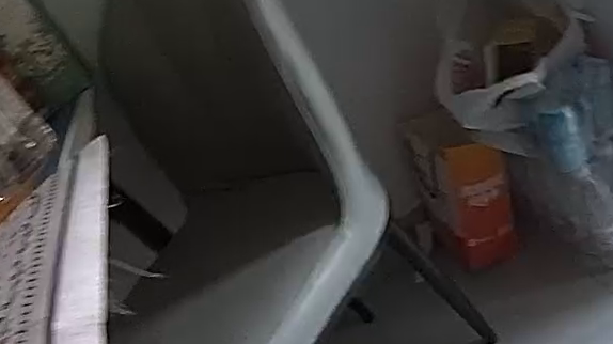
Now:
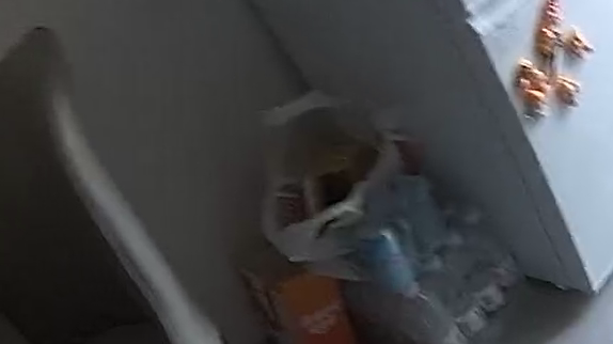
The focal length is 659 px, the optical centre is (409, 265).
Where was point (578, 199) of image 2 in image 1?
out of view
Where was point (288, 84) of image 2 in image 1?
out of view
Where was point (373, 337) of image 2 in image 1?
[530, 217]
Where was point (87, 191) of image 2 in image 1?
[267, 30]
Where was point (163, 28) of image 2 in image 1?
out of view
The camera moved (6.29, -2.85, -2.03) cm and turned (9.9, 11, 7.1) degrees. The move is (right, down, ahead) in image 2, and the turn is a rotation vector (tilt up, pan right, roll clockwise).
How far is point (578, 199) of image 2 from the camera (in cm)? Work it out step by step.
In image 1: out of view, so can't triangulate
Estimated depth: about 106.3 cm
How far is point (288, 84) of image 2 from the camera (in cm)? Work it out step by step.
In image 1: out of view, so can't triangulate
Estimated depth: about 126.7 cm
